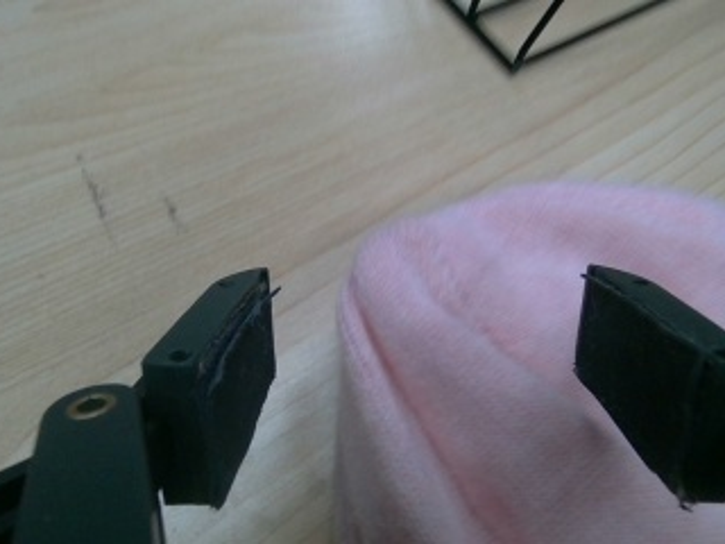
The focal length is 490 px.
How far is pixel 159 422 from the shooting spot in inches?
2.72

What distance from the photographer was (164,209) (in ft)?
0.567

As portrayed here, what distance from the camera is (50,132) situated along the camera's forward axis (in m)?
0.185

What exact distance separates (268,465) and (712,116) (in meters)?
0.217

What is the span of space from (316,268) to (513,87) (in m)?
0.114

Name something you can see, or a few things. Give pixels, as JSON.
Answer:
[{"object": "pink hat", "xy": [508, 375]}]

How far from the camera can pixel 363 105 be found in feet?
0.637

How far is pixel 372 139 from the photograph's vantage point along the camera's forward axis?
18.8cm

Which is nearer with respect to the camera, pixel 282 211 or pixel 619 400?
pixel 619 400

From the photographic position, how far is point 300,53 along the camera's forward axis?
204mm

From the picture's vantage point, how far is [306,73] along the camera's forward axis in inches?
7.88

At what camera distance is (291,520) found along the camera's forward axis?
13.5 cm

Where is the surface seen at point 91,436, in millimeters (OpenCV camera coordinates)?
(-34, 20, 62)

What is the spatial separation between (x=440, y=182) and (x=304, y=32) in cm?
9.2

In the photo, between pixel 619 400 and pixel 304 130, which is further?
pixel 304 130

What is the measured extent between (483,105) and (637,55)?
3.09 inches

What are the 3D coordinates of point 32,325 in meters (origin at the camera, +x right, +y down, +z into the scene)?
(-0.102, 0.017, 0.155)

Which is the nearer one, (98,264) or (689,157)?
(98,264)
